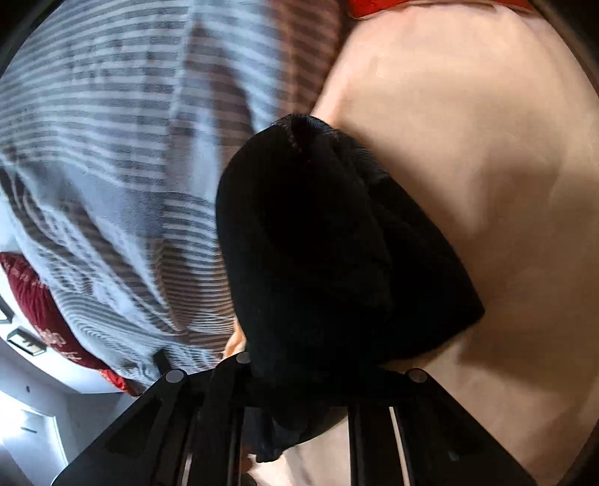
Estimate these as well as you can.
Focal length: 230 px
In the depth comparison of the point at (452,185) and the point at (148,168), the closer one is the point at (452,185).
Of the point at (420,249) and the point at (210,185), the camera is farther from the point at (210,185).
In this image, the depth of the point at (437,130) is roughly 0.089 m.
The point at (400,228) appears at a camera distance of 0.094 m.
